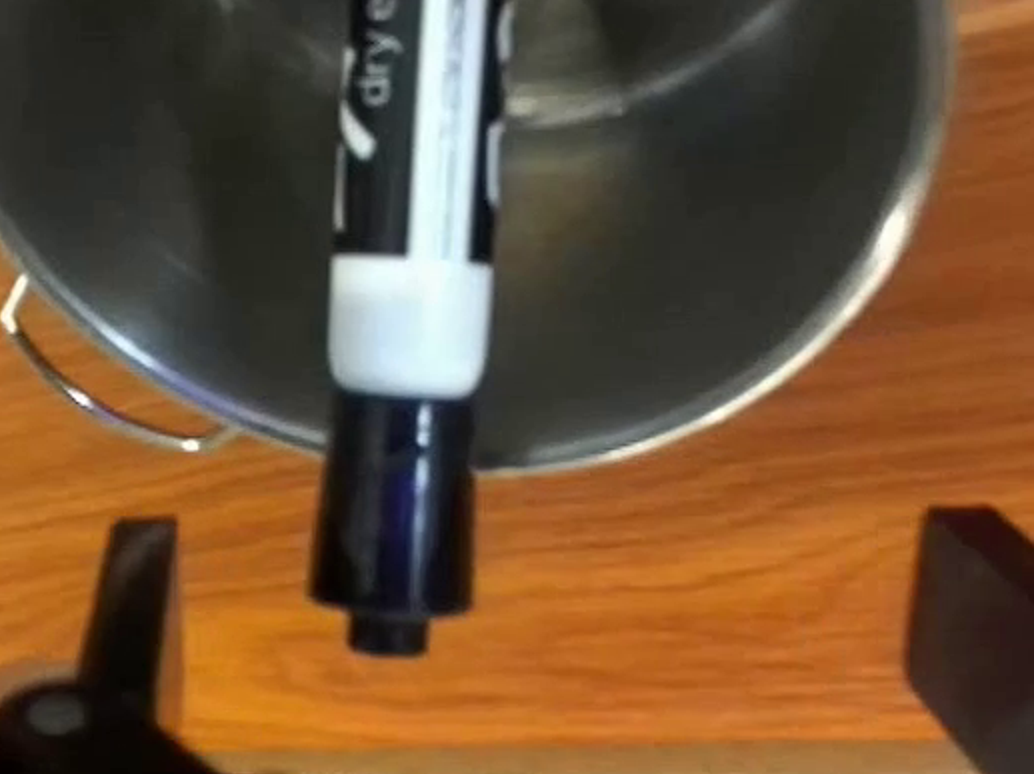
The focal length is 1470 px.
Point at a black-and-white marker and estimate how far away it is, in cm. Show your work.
Position in the image: (415, 165)
Edge pixels: (336, 163), (497, 172)
Size in pixels = sqrt((497 - 336)^2 + (172 - 163)^2) = 161 px
True size: about 1.6 cm
Depth = focal length * true size / size in pixels = 1470 * 1.6 / 161 = 14.6 cm
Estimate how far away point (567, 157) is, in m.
0.20
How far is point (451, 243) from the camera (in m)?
0.15
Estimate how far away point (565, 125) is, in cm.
20.3
